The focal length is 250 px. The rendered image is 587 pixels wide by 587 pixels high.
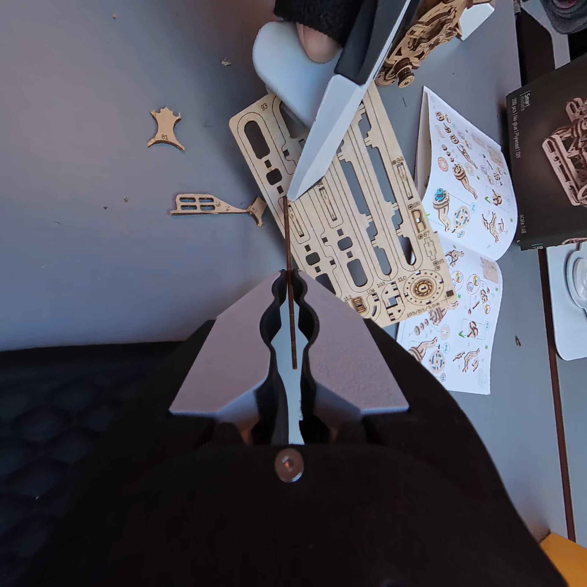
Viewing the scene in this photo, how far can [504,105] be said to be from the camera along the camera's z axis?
32.6 cm

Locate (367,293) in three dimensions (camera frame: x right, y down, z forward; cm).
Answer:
(5.2, 0.0, 17.4)

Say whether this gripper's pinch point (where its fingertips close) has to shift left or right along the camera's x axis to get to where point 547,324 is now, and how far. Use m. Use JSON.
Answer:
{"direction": "right", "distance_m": 0.343}

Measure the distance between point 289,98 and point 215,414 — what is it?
0.145m

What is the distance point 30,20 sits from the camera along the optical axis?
13.0cm

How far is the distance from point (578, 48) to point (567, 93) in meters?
1.853

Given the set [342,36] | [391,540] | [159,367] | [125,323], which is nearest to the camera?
[391,540]

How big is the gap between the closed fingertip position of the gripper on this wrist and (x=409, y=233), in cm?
8.0

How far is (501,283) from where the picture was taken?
0.907ft

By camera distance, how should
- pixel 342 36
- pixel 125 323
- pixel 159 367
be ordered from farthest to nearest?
pixel 125 323, pixel 342 36, pixel 159 367

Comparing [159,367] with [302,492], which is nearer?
[302,492]

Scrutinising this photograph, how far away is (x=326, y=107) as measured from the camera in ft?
0.384

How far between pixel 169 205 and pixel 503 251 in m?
0.339

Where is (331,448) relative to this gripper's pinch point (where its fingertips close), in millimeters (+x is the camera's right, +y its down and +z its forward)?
(10, 46, -100)

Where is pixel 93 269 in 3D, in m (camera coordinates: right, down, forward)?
(-0.108, -0.013, 0.133)

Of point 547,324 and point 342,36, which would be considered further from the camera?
point 547,324

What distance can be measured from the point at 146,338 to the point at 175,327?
0.052 ft

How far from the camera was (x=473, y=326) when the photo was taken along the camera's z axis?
25.8 cm

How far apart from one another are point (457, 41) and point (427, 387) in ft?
1.390

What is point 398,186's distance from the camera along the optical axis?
148 millimetres

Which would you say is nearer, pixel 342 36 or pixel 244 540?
pixel 244 540

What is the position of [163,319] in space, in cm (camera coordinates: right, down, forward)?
(-7.7, 1.6, 14.6)

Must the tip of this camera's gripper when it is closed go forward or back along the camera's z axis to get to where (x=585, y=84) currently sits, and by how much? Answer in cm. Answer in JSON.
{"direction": "forward", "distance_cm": 10.4}

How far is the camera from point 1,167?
12.1cm

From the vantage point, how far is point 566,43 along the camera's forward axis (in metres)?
0.429

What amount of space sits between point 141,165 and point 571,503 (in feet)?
1.948

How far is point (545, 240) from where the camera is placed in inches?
10.81
